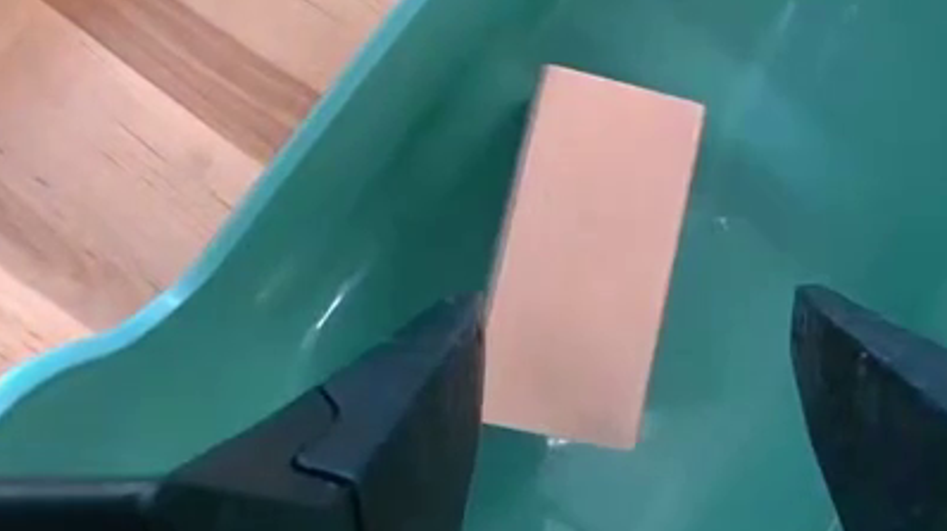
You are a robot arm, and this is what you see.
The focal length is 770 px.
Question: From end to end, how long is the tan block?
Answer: 61 millimeters

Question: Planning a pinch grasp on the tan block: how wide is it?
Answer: 30 millimeters

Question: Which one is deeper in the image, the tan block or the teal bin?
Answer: the teal bin

